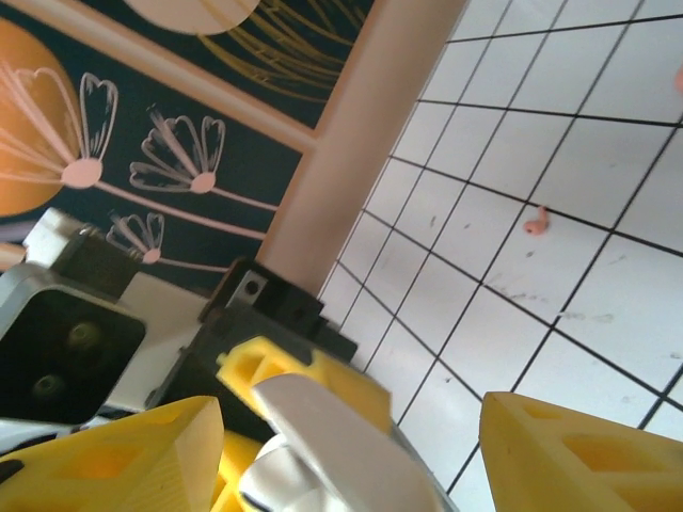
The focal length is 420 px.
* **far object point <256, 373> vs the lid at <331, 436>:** point <256, 373>
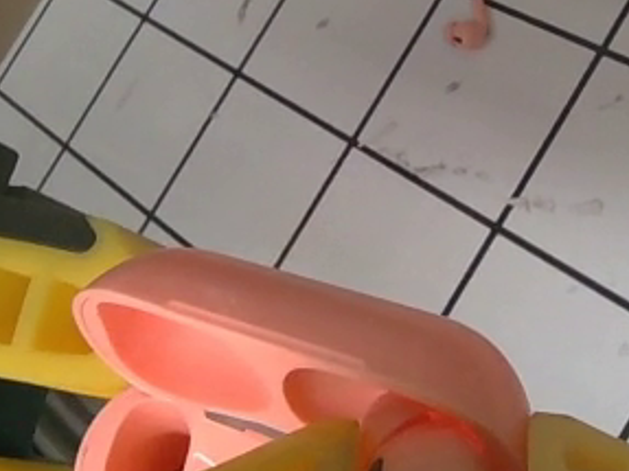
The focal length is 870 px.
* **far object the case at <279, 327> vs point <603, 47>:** point <603, 47>
